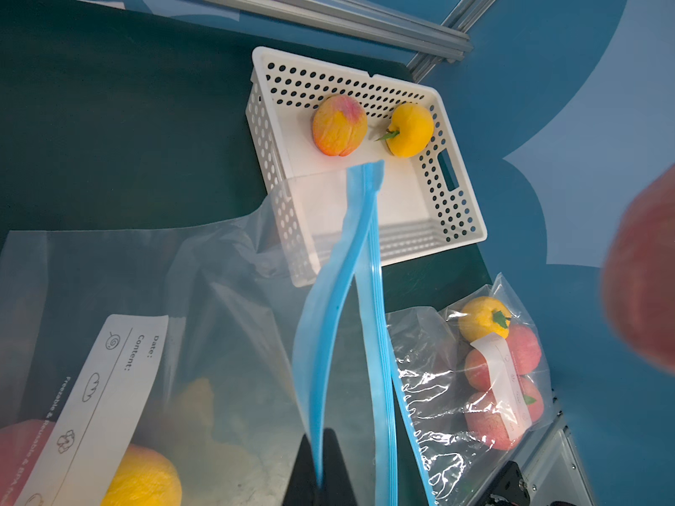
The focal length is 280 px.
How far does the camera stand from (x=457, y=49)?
0.57m

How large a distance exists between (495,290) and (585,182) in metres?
0.21

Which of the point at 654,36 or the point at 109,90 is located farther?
the point at 654,36

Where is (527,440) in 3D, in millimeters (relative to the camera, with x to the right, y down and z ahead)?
(342, 317, 517)

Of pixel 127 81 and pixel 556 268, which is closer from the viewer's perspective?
pixel 127 81

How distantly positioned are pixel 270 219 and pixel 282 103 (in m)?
0.16

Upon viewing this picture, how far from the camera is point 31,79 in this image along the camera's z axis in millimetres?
255

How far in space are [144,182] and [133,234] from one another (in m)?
0.06

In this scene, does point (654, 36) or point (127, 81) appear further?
point (654, 36)

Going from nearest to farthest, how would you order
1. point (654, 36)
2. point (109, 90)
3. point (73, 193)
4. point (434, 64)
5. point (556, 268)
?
point (73, 193), point (109, 90), point (654, 36), point (556, 268), point (434, 64)

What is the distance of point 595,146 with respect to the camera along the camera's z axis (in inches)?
18.42

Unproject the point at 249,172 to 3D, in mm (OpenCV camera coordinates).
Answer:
(-112, -93, 353)

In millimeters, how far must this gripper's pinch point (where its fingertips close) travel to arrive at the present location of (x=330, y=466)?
21

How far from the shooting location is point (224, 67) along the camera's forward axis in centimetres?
37.4

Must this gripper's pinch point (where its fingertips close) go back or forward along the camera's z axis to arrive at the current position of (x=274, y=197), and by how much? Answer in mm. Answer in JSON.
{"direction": "forward", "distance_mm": 242}

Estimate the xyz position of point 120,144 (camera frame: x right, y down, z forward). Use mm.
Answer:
(-223, -103, 281)

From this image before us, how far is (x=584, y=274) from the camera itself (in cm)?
51.8

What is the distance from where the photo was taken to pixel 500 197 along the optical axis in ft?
1.92

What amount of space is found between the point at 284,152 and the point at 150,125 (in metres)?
0.15

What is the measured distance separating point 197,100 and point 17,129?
168 millimetres

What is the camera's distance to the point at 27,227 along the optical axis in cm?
22.4

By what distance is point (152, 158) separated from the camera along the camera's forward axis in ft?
0.97

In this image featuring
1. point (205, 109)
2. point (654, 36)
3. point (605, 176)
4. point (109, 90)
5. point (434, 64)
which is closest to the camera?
point (109, 90)

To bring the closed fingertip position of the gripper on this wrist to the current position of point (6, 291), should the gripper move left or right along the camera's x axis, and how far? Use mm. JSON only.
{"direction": "left", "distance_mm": 258}

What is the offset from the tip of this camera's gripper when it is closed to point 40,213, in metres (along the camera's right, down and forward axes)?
(-0.253, -0.089, 0.140)

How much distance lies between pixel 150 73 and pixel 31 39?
0.10m

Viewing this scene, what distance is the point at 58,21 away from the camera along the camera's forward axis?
0.28 m
